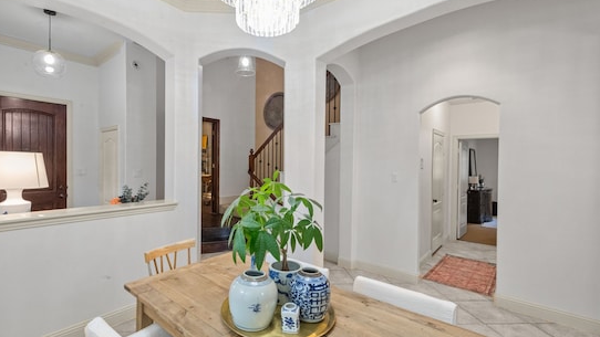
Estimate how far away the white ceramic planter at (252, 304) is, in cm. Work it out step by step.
Edge pixels: (252, 269), (252, 332)
Physical span ≈ 25.1 cm
Span in the image = 332 - 269 = 63 px
Focal length ≈ 300 px
Distance from the camera = focal length × physical span / span in the image = 300 × 25.1 / 63 = 119.5 cm
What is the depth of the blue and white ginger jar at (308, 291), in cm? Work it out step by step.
Edge pixels: (310, 266), (310, 322)
Physical span ≈ 23.7 cm
Span in the image = 322 - 266 = 56 px
Distance from the camera = focal length × physical span / span in the image = 300 × 23.7 / 56 = 127.0 cm
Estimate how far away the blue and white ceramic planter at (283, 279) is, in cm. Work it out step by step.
Edge pixels: (280, 261), (280, 304)
Physical span ≈ 20.0 cm
Span in the image = 304 - 261 = 43 px
Distance from the camera = focal length × physical span / span in the image = 300 × 20.0 / 43 = 139.5 cm
